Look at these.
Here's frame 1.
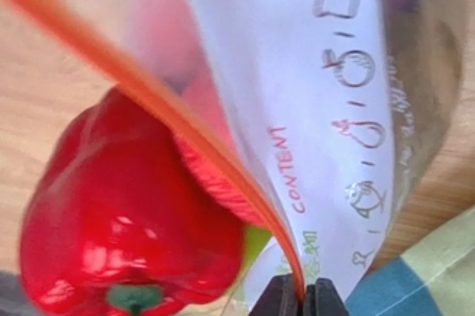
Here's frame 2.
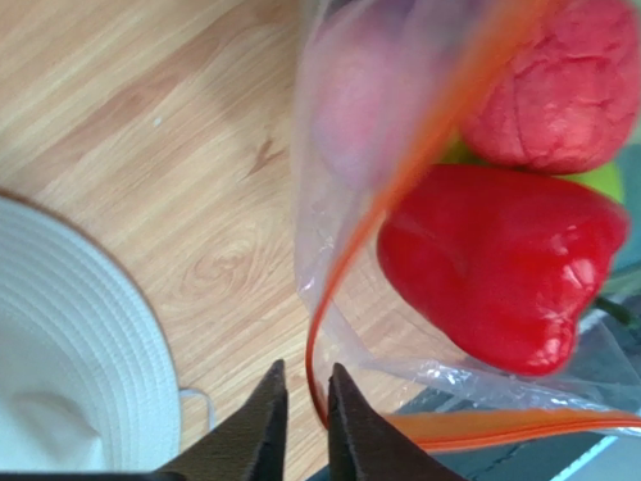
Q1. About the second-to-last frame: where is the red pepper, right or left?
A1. Left

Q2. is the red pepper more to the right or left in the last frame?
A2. Right

